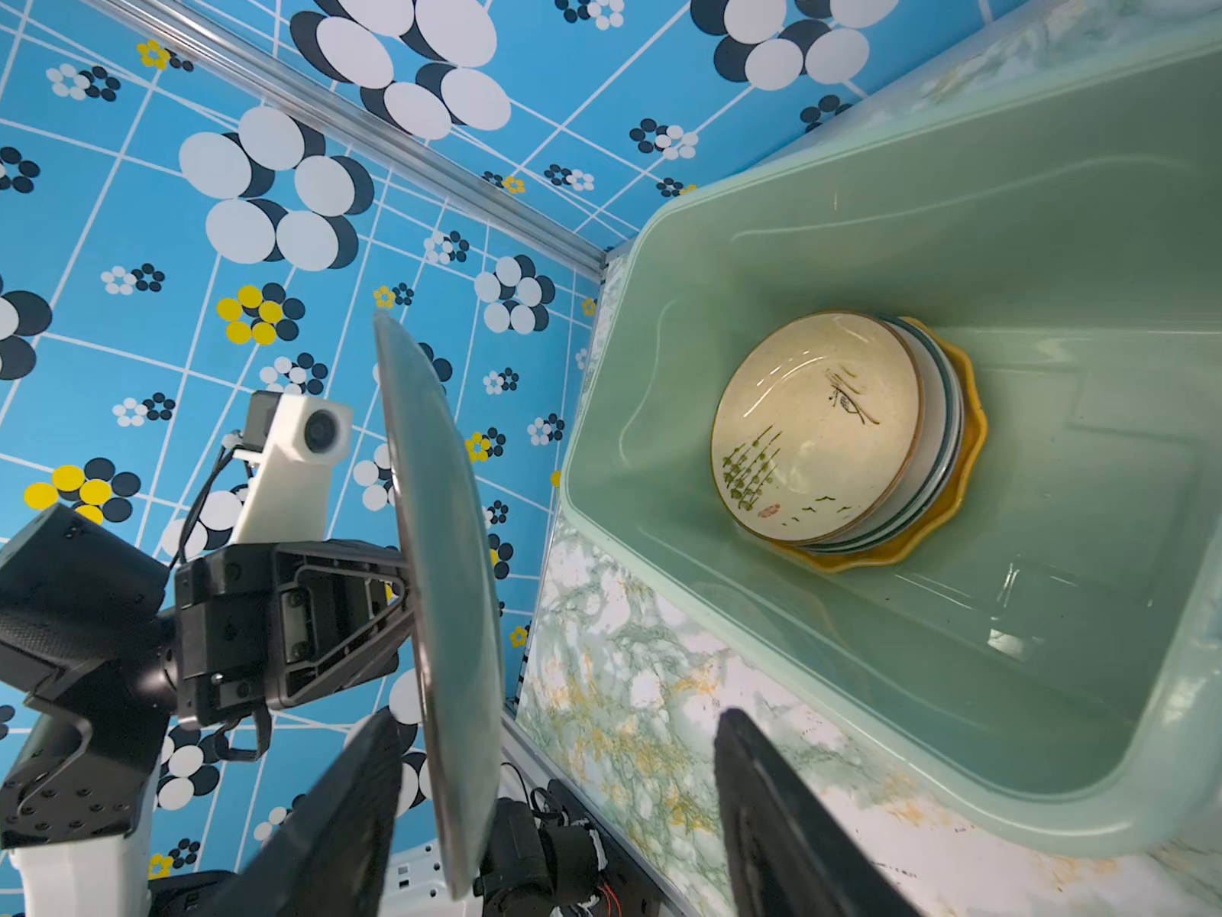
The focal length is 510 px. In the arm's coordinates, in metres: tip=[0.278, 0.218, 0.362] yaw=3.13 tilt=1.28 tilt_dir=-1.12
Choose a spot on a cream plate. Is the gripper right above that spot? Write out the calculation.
Cream plate: pixel (811, 429)
Where the gripper would land: (936, 769)
Gap right in the picture ≈ -0.073 m
Gap up in the picture ≈ 0.228 m
Picture right, in the arm's axes = (cos(yaw), sin(yaw)) = (cos(3.13), sin(3.13)) = (-1.000, 0.012)
Picture up, in the arm's axes = (-sin(yaw), cos(yaw)) = (-0.012, -1.000)
Move = gap right × picture right + gap up × picture up = -0.073 × (-1.000, 0.012) + 0.228 × (-0.012, -1.000) = (0.070, -0.229) m
New position = tip + move = (0.278, 0.218) + (0.070, -0.229) = (0.348, -0.011) m
Length of the move = √(0.070² + (-0.229)²) = 0.239 m
Lined up (within 0.02 m)? 0.239 ≥ 0.02, so no
